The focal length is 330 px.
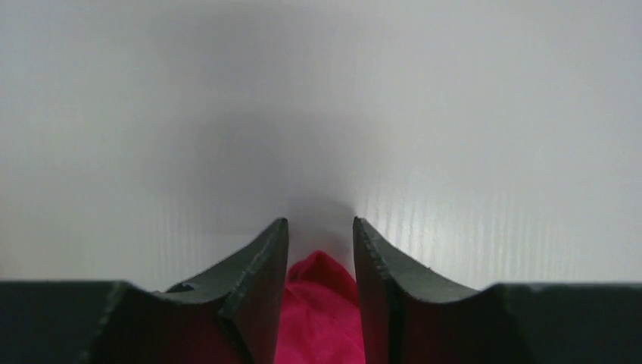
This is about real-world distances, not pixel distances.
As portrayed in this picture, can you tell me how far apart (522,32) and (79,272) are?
244 mm

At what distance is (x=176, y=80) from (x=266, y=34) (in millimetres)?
48

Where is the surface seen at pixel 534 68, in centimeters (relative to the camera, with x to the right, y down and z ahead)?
(10.7, -6.0, 16.3)

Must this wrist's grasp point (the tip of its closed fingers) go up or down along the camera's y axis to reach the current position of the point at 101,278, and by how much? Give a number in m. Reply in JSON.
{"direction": "down", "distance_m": 0.025}

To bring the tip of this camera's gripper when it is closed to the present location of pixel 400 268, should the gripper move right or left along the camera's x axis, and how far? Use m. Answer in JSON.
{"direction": "right", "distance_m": 0.023}

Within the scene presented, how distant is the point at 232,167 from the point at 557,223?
0.17 meters

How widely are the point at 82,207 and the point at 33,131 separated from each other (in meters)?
0.04

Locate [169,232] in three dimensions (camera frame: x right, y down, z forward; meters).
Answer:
(-0.072, 0.022, 0.158)

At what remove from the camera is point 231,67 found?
15.7 centimetres

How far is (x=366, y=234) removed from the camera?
0.393ft

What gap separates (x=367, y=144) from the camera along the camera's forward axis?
0.533 feet

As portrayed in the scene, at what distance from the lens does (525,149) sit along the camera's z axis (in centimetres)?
16.7

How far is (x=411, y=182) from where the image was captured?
16.6cm

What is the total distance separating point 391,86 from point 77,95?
148 mm

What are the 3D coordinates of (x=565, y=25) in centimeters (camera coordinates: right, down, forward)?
(12.3, -8.1, 16.2)

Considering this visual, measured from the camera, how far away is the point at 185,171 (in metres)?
0.16

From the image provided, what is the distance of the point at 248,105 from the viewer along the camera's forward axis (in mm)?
158

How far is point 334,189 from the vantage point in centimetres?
16.3

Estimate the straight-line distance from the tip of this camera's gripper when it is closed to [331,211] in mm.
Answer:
17

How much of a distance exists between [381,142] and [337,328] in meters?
0.09

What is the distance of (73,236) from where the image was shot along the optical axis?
6.04 inches

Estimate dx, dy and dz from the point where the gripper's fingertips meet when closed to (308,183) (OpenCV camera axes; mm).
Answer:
(-5, -20, 12)
